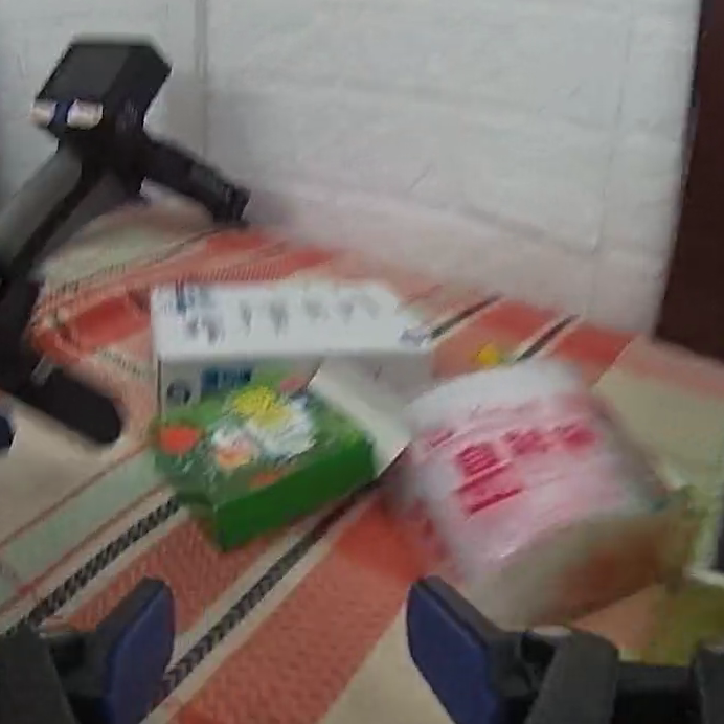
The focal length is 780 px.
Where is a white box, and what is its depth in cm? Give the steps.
Position in the image: (281, 334)
Opposite edges: (154, 347), (429, 335)
Size in pixels = sqrt((429 - 154)^2 + (347 - 335)^2) = 275 px
Actual size: about 11.5 cm
Distance = focal length * actual size / size in pixels = 780 * 11.5 / 275 = 32.6 cm
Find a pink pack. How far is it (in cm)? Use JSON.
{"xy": [533, 501], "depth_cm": 21.8}
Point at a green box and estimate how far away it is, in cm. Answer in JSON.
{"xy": [266, 459], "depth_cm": 25.7}
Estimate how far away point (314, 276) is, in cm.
47.8
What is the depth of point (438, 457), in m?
0.248
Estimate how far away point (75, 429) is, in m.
0.210
